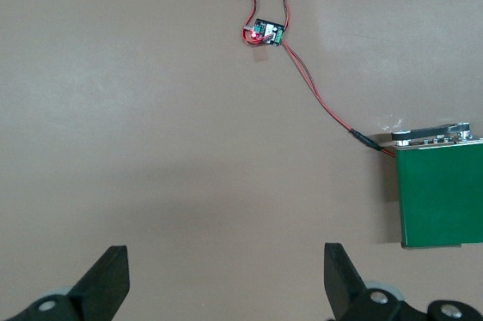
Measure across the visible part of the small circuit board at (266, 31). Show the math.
True size ≈ 4.8 cm
Opposite edges: (253, 28), (281, 36)
Size in pixels = √((281 - 253)² + (36 - 28)²) = 29 px
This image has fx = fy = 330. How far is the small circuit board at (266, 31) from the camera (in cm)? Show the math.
Depth = focal length · true size / size in pixels = 330 · 4.8 / 29 = 54.6 cm
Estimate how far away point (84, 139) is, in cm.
61.4
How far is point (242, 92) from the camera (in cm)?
57.6
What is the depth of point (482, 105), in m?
0.536
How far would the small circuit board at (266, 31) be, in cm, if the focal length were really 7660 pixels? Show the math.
Depth = focal length · true size / size in pixels = 7660 · 4.8 / 29 = 1267.9 cm
